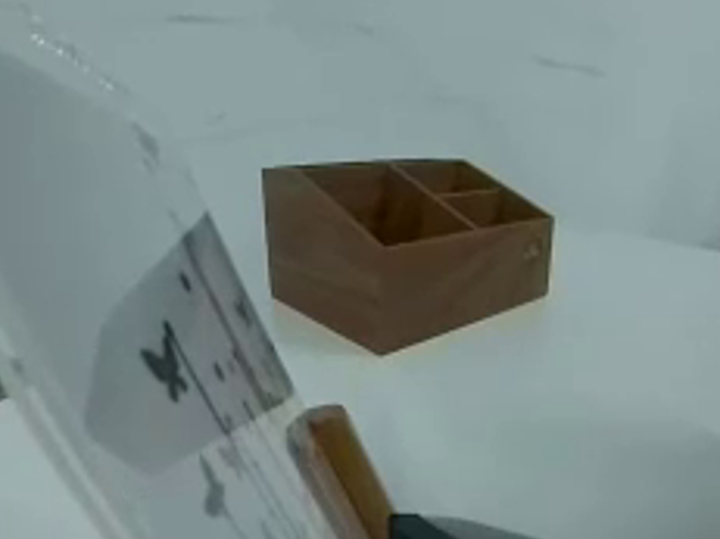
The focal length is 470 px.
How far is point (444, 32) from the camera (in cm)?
76.3
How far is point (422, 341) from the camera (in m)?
0.326
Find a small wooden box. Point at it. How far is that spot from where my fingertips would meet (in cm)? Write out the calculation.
Where the fingertips would meet: at (384, 507), depth ≈ 11.0 cm
Small wooden box: at (388, 250), depth ≈ 28.8 cm
Ahead = object depth - fingertip depth = 28.8 - 11.0 = 17.8 cm
Right of the fingertips ≈ 1.4 cm
Down from the fingertips ≈ -7.8 cm
Distance = √(ahead² + right² + down²) = √(17.8² + 1.4² + (-7.8)²) = 19.5 cm
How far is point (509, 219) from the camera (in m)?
0.416
